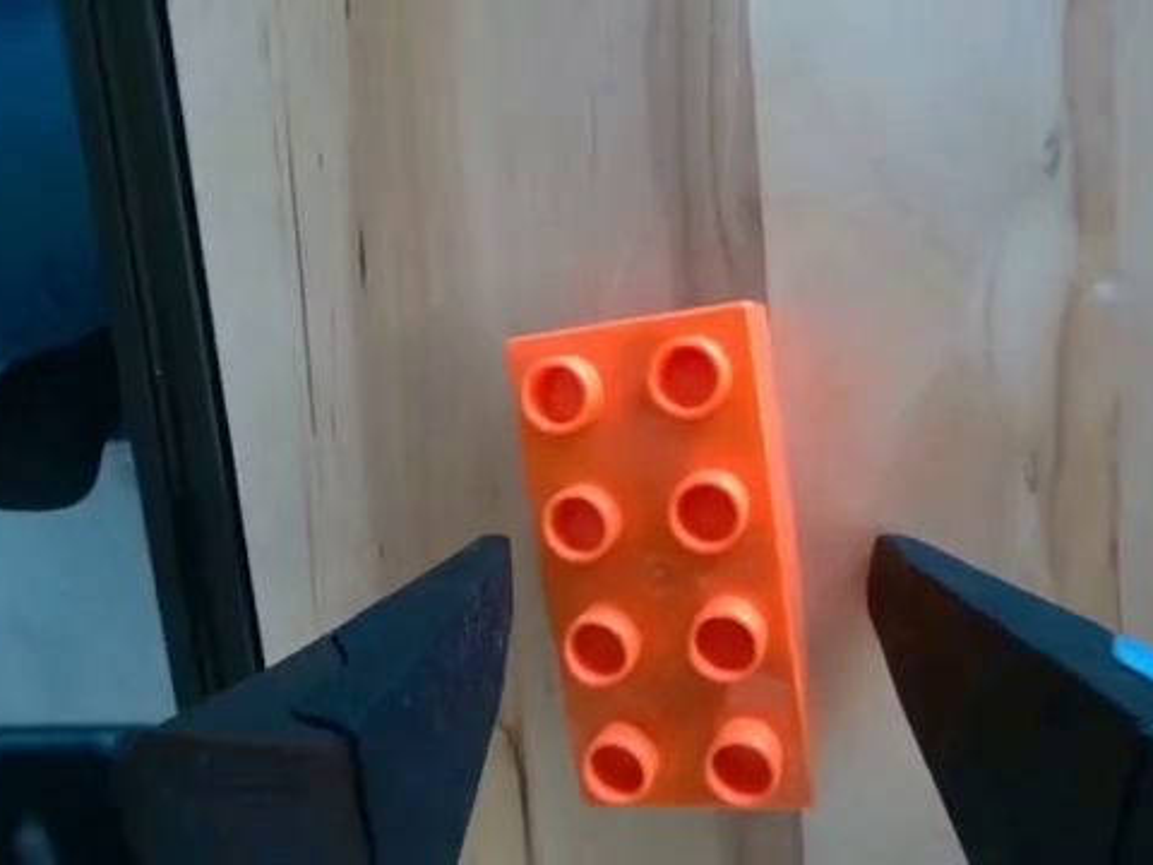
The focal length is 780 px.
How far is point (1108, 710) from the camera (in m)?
0.06
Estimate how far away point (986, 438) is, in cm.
9.8
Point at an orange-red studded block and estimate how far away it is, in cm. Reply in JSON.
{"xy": [647, 400], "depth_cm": 9.0}
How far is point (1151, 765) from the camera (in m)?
0.06
